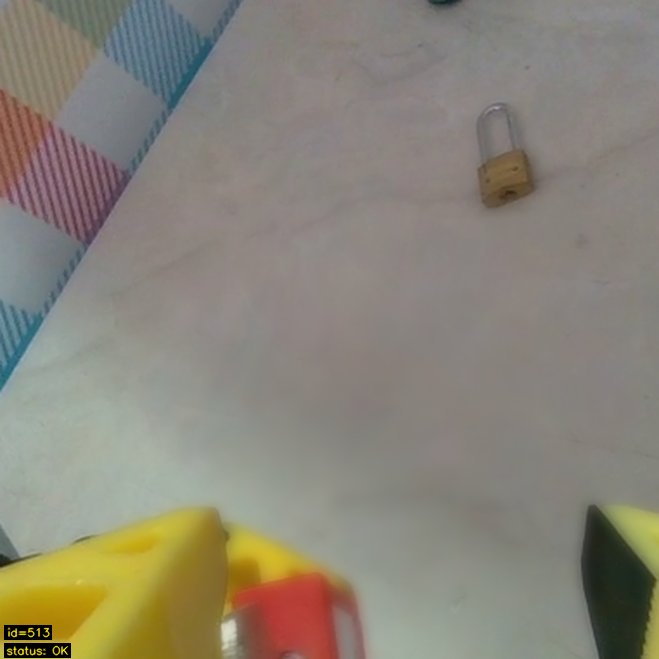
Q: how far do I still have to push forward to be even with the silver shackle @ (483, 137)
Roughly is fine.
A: 14 inches
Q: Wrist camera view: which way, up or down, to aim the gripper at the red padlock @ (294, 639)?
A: down
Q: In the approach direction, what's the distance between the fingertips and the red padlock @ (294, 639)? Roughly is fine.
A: 1 inch
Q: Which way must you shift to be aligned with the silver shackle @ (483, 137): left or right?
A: right
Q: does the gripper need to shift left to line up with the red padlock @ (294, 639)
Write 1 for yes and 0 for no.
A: 1
